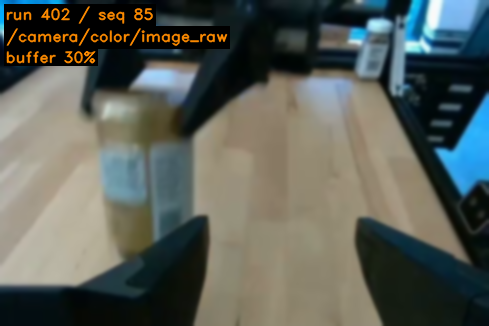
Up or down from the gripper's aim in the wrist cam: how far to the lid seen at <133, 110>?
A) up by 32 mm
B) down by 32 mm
A) up by 32 mm
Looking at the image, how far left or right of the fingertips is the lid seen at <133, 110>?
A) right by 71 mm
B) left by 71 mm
B) left by 71 mm
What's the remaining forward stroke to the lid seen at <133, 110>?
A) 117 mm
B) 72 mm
B) 72 mm
